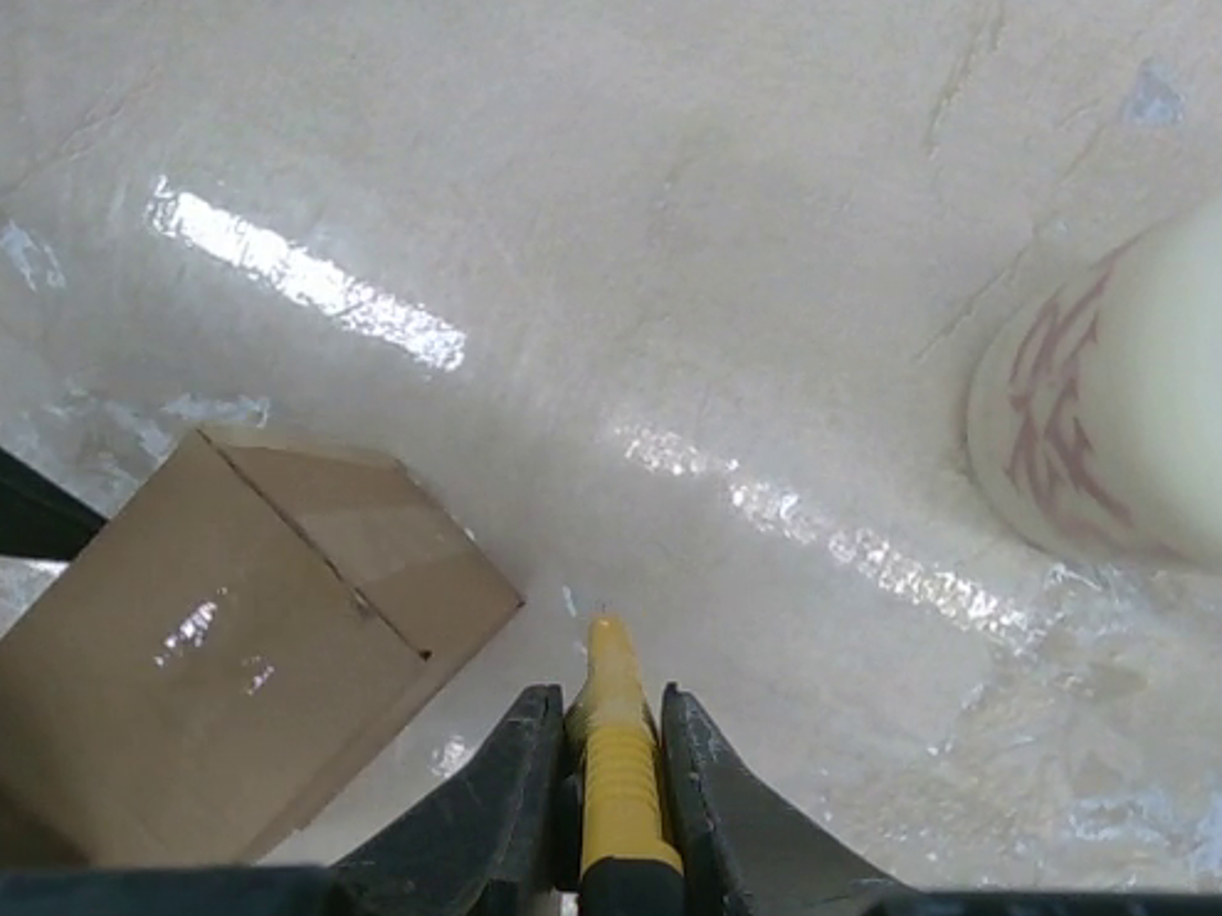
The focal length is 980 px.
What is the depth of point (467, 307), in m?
0.28
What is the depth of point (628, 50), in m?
0.27
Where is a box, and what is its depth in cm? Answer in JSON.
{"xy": [282, 596], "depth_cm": 17.5}
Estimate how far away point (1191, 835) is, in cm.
28.2
